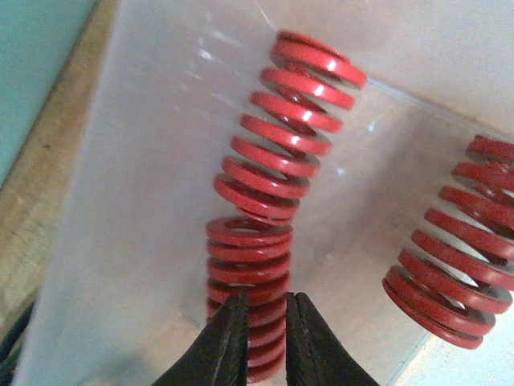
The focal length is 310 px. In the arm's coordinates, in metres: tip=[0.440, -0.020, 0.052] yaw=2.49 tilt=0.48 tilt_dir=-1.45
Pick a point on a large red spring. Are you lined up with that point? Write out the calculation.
Large red spring: pixel (249, 245)
Spot straight below the gripper: (264, 307)
Gap right in the picture ≈ -0.004 m
Gap up in the picture ≈ 0.020 m
Picture right, in the arm's axes = (cos(yaw), sin(yaw)) = (cos(2.49), sin(2.49)) = (-0.795, 0.606)
Picture up, in the arm's axes = (-sin(yaw), cos(yaw)) = (-0.606, -0.795)
Move = gap right × picture right + gap up × picture up = -0.004 × (-0.795, 0.606) + 0.020 × (-0.606, -0.795) = (-0.009, -0.018) m
Goal = tip + move = (0.440, -0.020) + (-0.009, -0.018) = (0.431, -0.038) m
Distance to move = √((-0.009)² + (-0.018)²) = 0.02012 m
Lined up (within 0.02 m)? 0.02012 ≥ 0.02, so no
